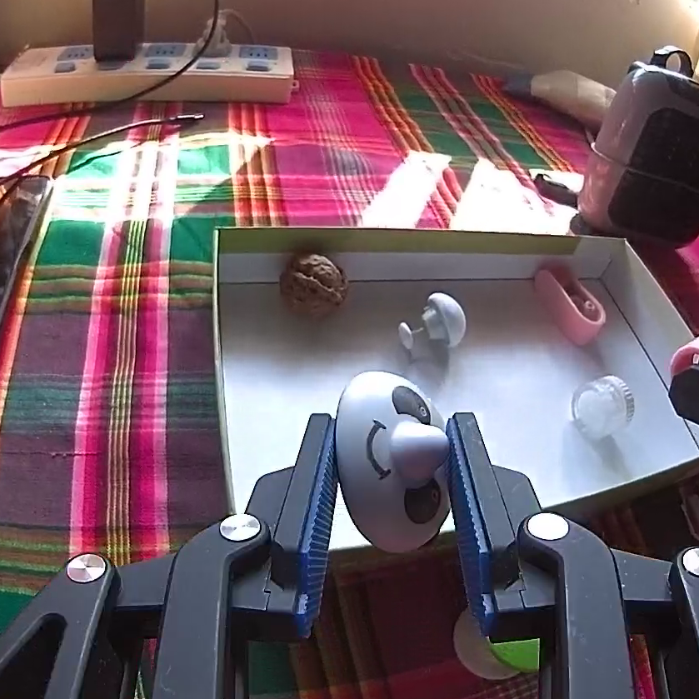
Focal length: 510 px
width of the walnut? That'd be about 1.2 inches.
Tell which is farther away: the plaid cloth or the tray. The farther one is the tray.
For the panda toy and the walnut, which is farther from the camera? The walnut lies farther out.
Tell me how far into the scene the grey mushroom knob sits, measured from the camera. Looks like 9.2 inches.
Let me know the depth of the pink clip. Approximately 10.5 inches.
